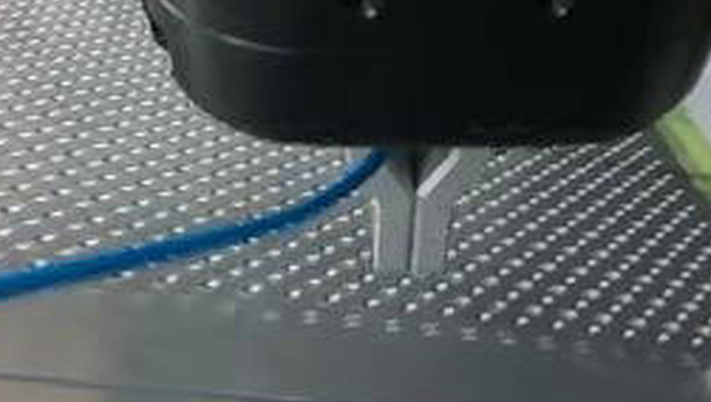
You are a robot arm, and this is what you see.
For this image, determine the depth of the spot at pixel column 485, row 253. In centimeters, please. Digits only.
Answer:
48.8
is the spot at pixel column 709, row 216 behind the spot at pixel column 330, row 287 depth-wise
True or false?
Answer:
True.
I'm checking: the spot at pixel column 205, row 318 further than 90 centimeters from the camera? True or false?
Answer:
False.
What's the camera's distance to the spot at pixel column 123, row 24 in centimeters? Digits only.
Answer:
63.4
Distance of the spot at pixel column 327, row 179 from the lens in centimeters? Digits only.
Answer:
51.6
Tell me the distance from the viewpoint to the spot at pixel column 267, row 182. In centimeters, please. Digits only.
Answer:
49.7
